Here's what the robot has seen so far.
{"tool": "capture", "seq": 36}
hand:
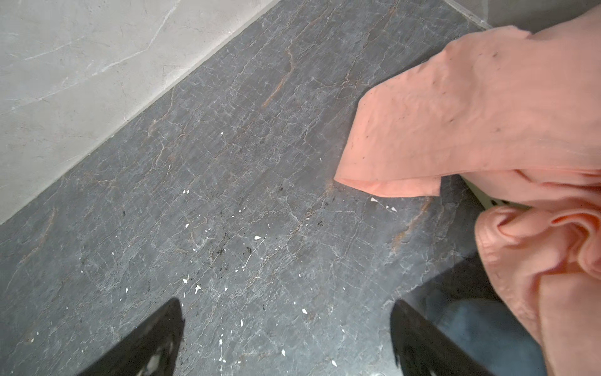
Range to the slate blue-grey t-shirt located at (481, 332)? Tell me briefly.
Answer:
Somewhere near 16.6 centimeters.
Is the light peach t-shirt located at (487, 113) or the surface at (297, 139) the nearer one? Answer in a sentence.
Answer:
The closer one is the light peach t-shirt located at (487, 113).
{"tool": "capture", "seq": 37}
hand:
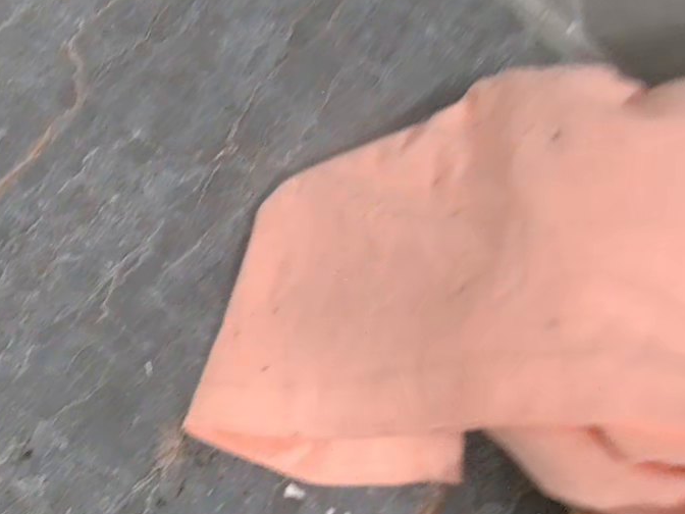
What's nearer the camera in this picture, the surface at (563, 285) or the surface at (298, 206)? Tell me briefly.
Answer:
The surface at (563, 285), I think.
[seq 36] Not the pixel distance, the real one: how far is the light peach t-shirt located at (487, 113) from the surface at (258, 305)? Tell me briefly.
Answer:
Approximately 29.4 centimeters.
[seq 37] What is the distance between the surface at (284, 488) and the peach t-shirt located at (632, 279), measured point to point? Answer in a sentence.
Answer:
I'd say 15.1 centimeters.
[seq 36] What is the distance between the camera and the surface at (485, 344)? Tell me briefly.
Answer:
16.1 centimeters or so.
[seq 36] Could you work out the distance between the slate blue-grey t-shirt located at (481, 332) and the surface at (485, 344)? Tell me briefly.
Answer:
Somewhere around 0.7 centimeters.
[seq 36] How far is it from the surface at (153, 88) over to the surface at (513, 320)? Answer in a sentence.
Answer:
I get 59.3 centimeters.
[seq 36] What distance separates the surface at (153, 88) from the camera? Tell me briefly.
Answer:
Close to 43.4 centimeters.
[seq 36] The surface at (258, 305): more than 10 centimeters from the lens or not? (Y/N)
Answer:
Y
